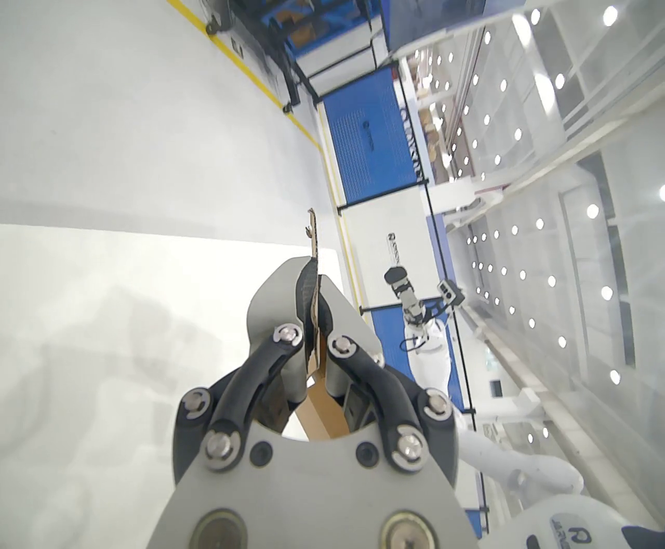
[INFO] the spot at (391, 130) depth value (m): 3.09
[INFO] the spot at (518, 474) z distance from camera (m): 0.57
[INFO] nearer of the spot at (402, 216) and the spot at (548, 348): spot at (402, 216)
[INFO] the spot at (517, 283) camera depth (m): 5.36
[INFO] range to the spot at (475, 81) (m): 4.57
